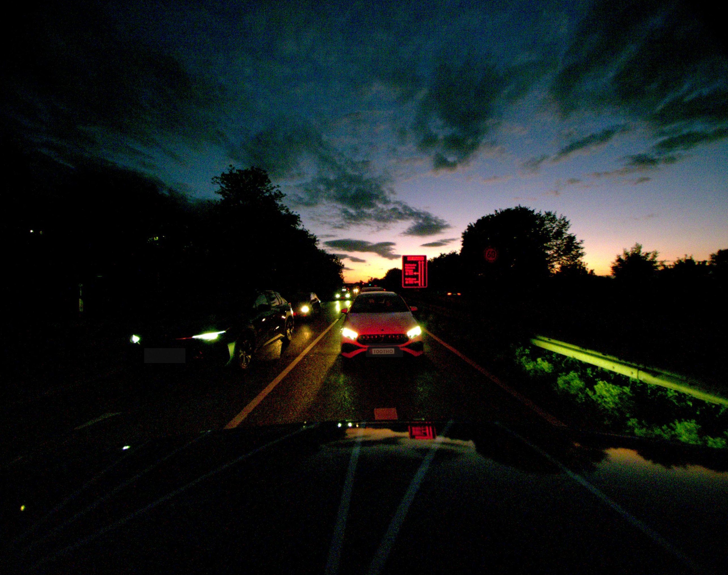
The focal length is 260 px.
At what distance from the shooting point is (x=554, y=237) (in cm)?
2783

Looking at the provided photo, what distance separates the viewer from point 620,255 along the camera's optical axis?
30.4m

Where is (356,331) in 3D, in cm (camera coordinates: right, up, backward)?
(-17, -91, -537)

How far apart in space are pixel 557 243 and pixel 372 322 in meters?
30.5

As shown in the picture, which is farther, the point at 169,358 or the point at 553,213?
the point at 553,213

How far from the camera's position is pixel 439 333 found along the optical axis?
357 inches

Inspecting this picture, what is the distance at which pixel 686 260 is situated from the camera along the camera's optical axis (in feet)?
161

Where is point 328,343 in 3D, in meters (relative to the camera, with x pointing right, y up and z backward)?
(-1.13, -1.73, -8.00)

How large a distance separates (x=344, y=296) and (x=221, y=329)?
3262 cm

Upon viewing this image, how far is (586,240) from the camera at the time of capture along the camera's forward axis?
2777 centimetres

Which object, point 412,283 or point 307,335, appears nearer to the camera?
point 307,335

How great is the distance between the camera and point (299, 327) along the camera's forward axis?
1172 cm

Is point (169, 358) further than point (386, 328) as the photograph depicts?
No

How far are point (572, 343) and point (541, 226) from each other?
3068 cm

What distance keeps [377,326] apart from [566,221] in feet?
110

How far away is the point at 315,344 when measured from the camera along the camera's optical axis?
7807 millimetres

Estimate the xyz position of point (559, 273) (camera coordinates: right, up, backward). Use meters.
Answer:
(21.47, 1.56, -28.42)

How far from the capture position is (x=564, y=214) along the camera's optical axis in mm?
28787

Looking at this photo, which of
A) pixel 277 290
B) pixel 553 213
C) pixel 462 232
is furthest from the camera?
pixel 462 232

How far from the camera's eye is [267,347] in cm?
613

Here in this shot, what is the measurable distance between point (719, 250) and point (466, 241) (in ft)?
219

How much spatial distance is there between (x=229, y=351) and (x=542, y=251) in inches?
1285

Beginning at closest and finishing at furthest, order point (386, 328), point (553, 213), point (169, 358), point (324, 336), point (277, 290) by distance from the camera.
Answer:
point (169, 358) → point (386, 328) → point (324, 336) → point (553, 213) → point (277, 290)
